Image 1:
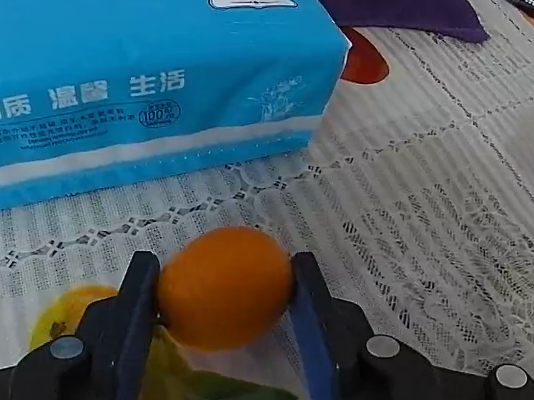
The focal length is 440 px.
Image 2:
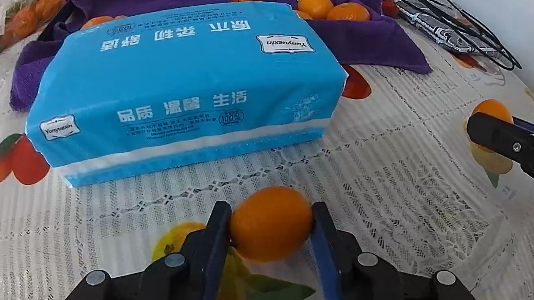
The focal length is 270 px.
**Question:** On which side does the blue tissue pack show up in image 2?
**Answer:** left

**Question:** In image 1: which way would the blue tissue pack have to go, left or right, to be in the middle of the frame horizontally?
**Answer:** right

